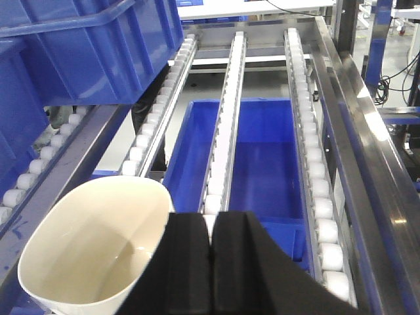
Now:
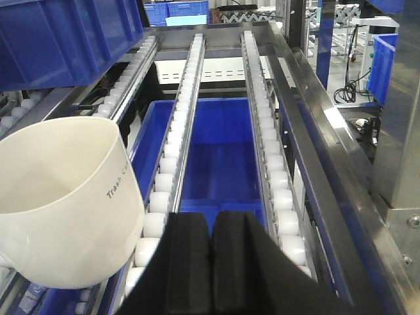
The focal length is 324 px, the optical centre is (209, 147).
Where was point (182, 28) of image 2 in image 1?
[222, 25]
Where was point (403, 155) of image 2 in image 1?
out of view
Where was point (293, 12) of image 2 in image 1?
[344, 11]
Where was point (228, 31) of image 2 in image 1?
[270, 28]
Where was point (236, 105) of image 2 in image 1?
[277, 106]
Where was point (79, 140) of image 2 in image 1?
[128, 193]
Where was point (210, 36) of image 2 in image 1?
[251, 33]
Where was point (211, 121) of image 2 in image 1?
[250, 121]
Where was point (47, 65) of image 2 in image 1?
[92, 84]
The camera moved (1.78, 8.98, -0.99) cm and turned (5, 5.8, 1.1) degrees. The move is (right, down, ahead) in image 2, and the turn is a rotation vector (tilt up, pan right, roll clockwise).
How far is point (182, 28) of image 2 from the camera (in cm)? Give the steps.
Same point in image 1: (222, 25)
Lens distortion: small
With the camera's turn undone = (222, 25) rotated by (-5, -5.8, -1.1) degrees = (187, 56)
Parallax in y = 56 - 28 = 28 px
Pixels from centre = 56 - 147 = -91 px
Depth = (focal length × move down - pixels from centre × move ahead) / parallax = (324 × 8.98 - (-91) × (-0.99)) / 28 = (2909.52 - 90.09) / 28 = 2819.43 / 28 = 100.7 cm
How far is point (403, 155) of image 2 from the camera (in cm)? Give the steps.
Same point in image 1: out of view, so can't triangulate
Depth ≈ 26.7 cm
